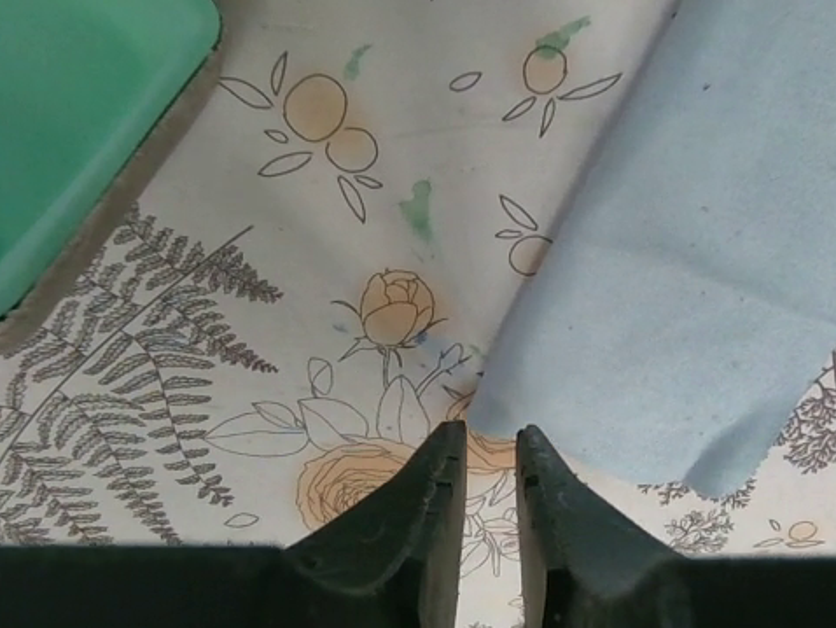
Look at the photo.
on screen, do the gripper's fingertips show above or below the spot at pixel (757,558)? above
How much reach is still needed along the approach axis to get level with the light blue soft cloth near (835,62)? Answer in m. around 0.039 m
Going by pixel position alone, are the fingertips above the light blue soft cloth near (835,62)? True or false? false
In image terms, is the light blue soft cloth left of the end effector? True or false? false
